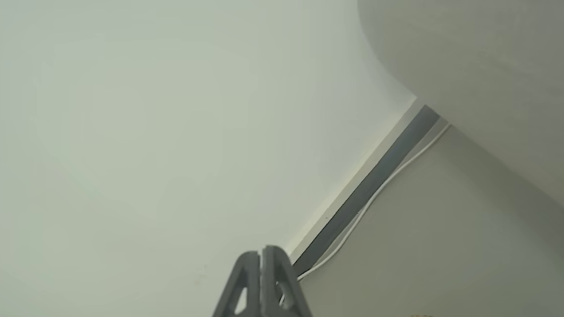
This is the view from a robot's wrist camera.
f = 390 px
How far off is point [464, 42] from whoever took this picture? About 29.3 centimetres from the camera.
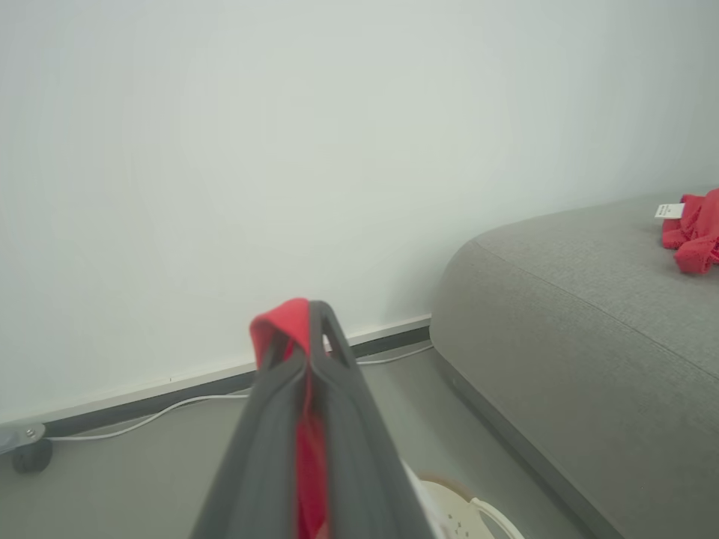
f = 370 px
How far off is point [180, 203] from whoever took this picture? About 51.9 centimetres from the camera.
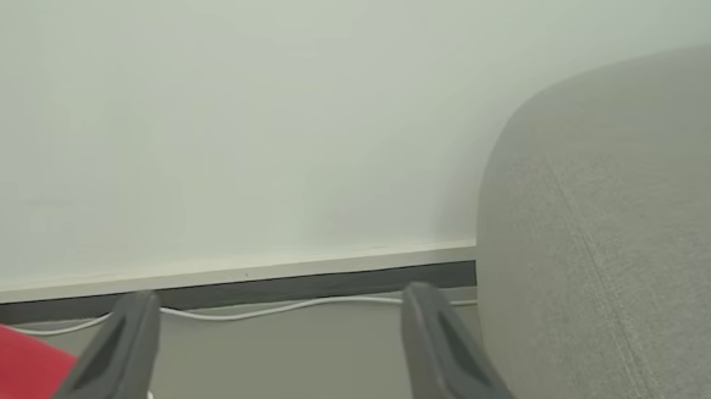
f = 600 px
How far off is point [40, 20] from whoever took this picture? About 60.7 centimetres from the camera.
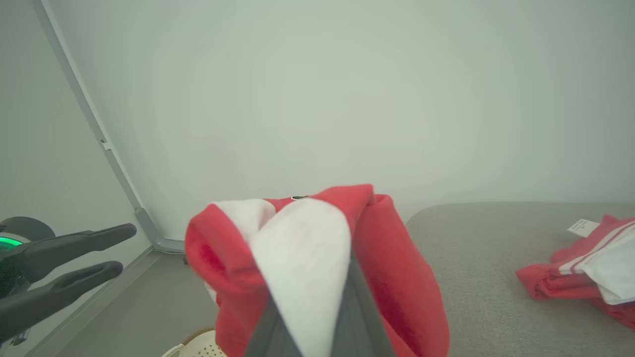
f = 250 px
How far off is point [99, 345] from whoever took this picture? About 67.4 centimetres from the camera.
